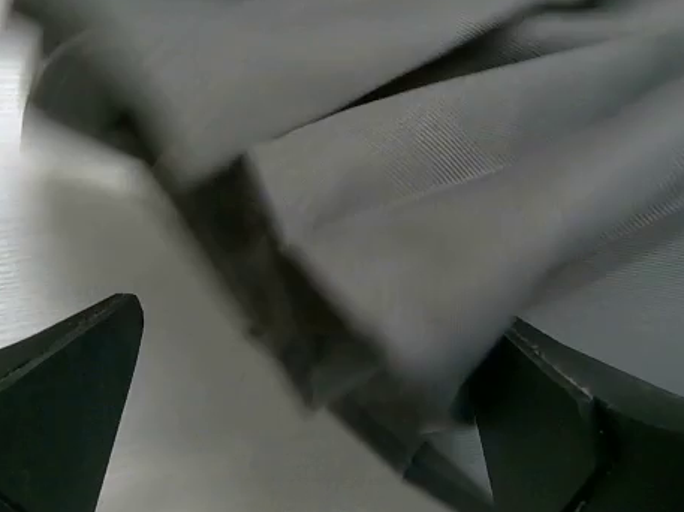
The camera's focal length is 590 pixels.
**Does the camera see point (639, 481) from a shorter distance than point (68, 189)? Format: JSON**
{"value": true}

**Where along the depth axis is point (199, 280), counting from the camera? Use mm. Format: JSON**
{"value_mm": 317}

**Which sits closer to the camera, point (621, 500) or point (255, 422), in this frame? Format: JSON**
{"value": "point (621, 500)"}

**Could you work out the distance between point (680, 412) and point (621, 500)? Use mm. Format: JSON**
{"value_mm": 15}

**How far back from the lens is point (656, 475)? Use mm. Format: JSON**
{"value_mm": 65}

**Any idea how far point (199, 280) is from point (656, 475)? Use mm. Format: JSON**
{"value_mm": 275}

